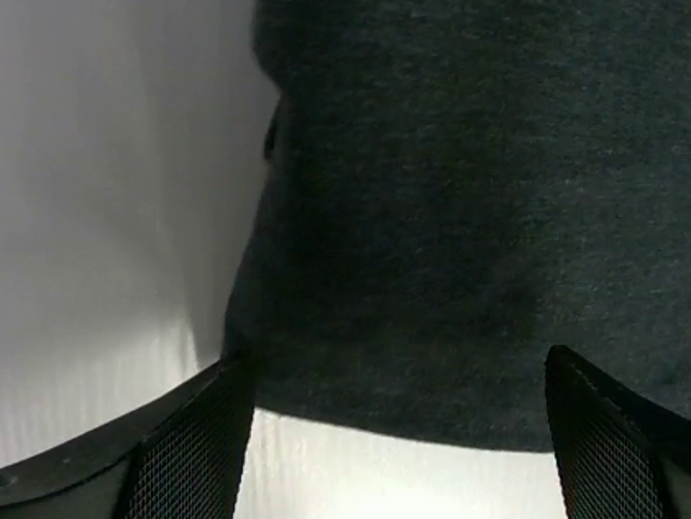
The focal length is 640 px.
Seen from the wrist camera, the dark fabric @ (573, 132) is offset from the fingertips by five centimetres to the right.
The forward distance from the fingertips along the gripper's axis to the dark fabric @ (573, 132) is six centimetres.
